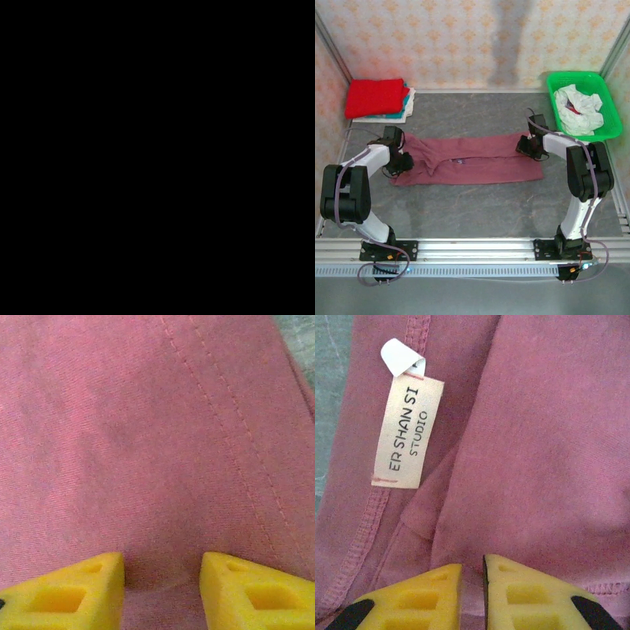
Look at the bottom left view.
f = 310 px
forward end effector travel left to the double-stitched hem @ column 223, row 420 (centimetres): 1.0
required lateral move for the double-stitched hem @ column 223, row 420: right
